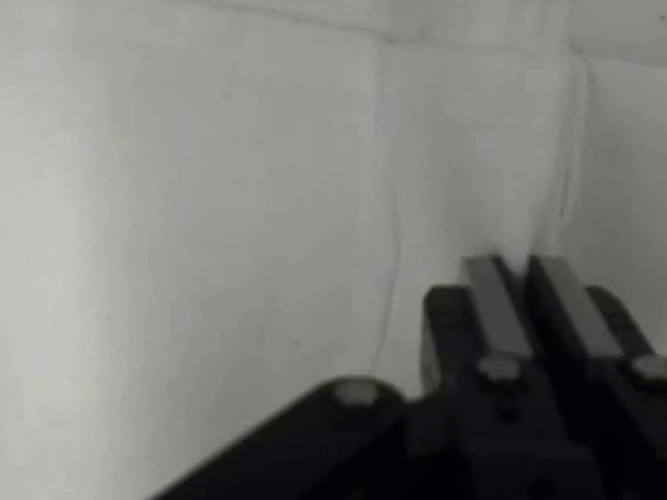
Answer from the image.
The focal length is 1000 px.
Q1. How far is point (61,451) located from the white towel at (237,158)? If something is missing from the image, reply "NOT_FOUND".
A1. 9.6 centimeters

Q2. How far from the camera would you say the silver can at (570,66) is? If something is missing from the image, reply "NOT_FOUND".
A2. NOT_FOUND

